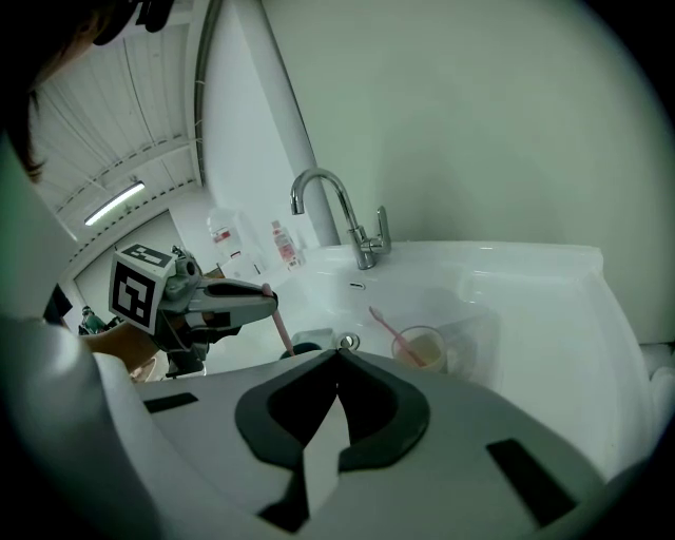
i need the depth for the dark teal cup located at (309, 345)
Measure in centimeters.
Roughly 26 centimeters.
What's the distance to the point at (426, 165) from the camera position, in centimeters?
Somewhere near 34 centimeters.
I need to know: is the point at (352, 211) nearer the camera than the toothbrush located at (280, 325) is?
no
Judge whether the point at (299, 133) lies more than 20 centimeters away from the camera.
yes
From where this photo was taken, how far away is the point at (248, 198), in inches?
Estimated at 39 inches.
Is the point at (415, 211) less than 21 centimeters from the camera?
no
